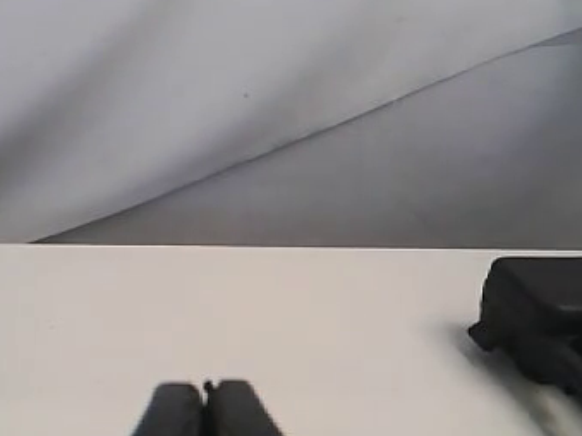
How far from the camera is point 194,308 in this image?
61.1cm

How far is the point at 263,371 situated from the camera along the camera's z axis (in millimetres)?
539

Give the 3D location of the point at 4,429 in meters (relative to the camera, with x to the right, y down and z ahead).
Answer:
(-0.159, 0.118, 0.454)

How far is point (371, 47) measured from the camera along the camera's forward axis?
3.212 feet

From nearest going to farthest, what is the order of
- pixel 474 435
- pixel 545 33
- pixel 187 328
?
1. pixel 474 435
2. pixel 187 328
3. pixel 545 33

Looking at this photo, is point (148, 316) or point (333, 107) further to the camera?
point (333, 107)

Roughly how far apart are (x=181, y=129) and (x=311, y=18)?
0.19 m

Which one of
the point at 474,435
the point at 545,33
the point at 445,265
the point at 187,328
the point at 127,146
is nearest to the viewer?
the point at 474,435

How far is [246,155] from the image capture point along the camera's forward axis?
985mm

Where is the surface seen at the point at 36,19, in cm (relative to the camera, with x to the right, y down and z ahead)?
(-25.9, -20.3, 85.1)

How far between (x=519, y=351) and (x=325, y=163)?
0.50m

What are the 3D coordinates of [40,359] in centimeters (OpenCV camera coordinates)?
(-15.9, 9.0, 52.3)

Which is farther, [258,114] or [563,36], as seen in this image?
[563,36]

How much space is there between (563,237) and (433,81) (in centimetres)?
30.0

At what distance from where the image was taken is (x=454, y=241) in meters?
1.12

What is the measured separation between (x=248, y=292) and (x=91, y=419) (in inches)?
7.81

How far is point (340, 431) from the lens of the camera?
19.25 inches

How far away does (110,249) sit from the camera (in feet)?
2.27

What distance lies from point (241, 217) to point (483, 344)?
1.590 feet

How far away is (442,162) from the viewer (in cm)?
106.7

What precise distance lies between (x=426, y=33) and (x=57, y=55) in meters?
0.41

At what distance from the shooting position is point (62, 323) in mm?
569

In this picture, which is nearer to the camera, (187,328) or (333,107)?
(187,328)
